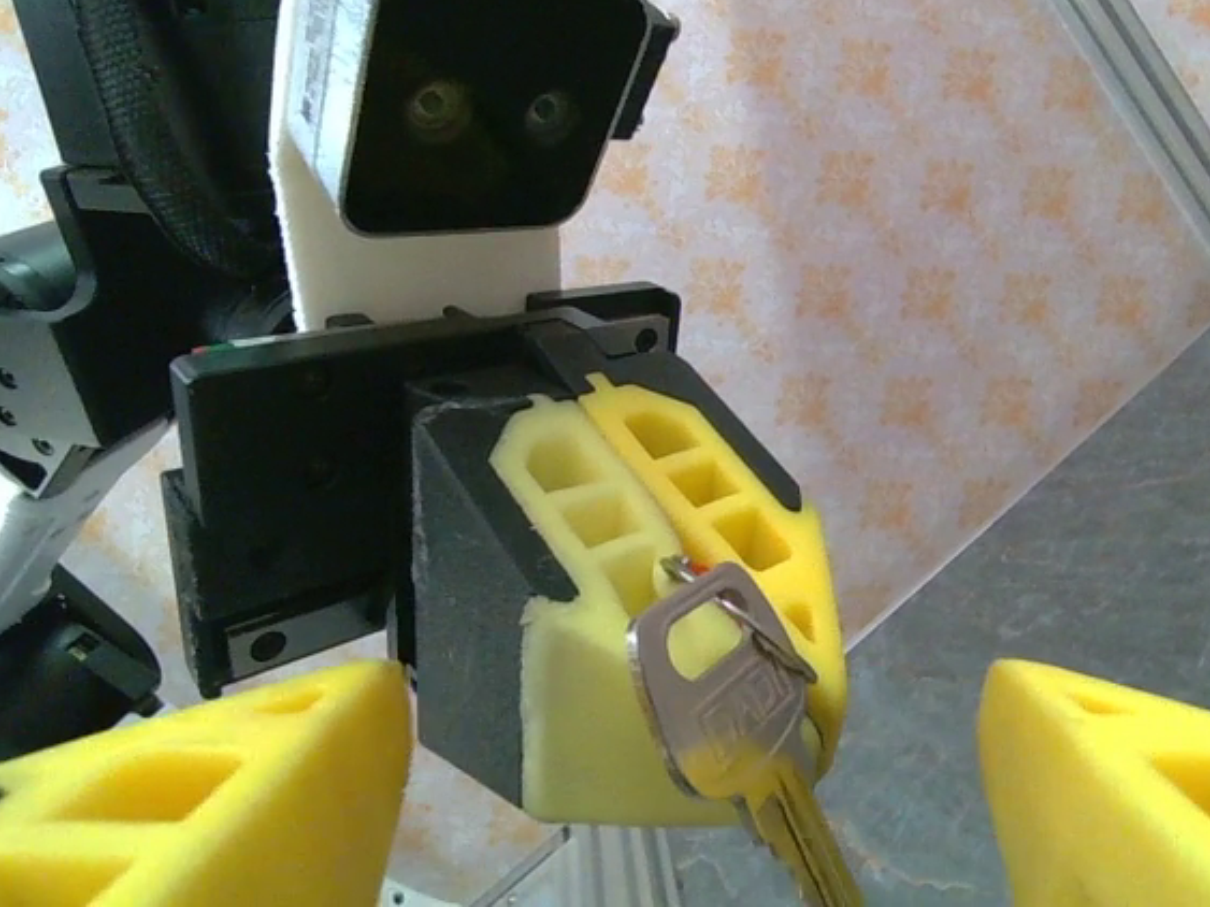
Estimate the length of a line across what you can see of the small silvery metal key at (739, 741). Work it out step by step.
Real size: about 1.8 cm
Endpoints: (671, 769), (805, 715)
Size in the image = sqrt((805 - 671)^2 + (769 - 715)^2) = 144 px
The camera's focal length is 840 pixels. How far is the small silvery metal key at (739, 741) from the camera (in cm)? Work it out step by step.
Distance from the camera = focal length * real size / size in the image = 840 * 1.8 / 144 = 10.5 cm
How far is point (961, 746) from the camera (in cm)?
50.3
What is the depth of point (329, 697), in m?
0.08
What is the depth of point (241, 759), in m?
0.07
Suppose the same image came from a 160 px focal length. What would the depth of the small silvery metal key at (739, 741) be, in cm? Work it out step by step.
Distance from the camera = focal length * real size / size in the image = 160 * 1.8 / 144 = 2.0 cm
